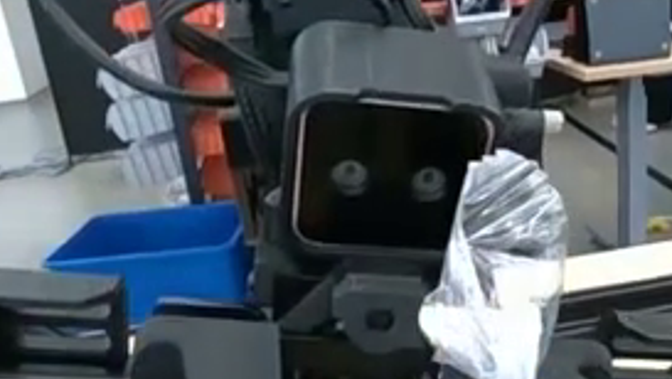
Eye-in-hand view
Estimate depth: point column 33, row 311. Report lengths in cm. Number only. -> 18.1
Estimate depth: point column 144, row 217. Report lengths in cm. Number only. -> 243.6
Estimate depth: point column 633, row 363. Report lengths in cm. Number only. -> 18.7
